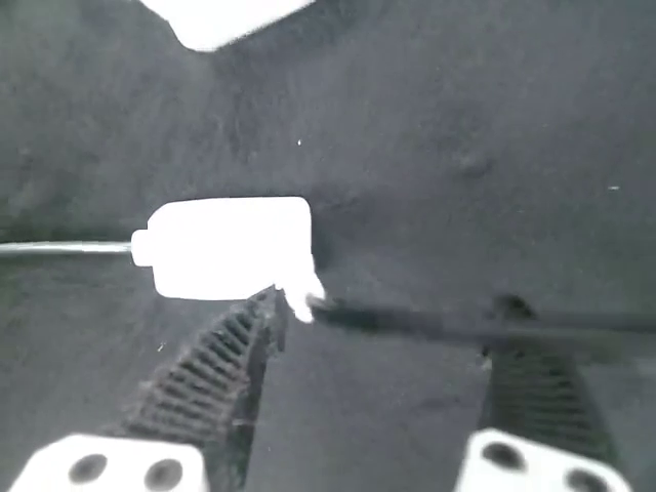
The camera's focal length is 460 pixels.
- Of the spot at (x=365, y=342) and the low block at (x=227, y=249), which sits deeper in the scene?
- It would be the spot at (x=365, y=342).
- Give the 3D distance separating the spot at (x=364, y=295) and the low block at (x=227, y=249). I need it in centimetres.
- Somewhere around 5.1 centimetres.
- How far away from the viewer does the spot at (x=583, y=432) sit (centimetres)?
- Its depth is about 7.9 centimetres.
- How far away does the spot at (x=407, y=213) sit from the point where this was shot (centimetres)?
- It's about 15.5 centimetres away.
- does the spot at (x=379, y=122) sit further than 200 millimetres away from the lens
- no
